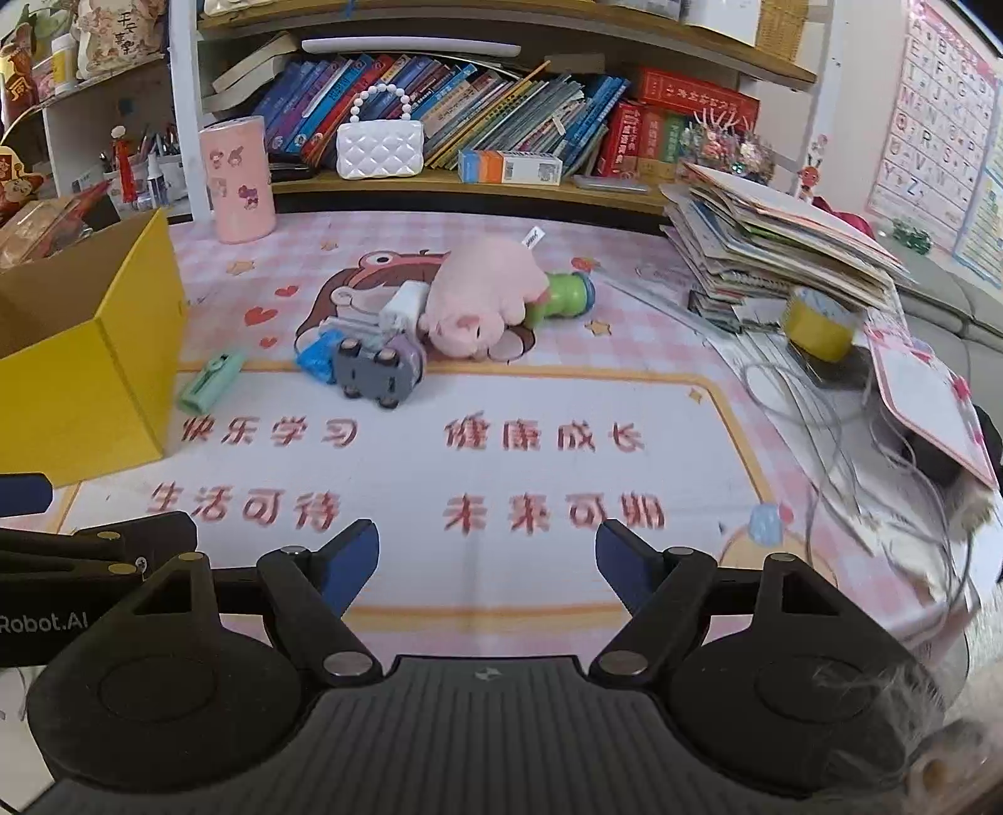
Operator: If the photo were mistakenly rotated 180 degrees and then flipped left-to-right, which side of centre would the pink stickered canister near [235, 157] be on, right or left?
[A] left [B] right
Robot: A
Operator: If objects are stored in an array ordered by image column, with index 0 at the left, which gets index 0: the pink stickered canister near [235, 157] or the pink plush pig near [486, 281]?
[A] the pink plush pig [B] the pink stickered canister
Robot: B
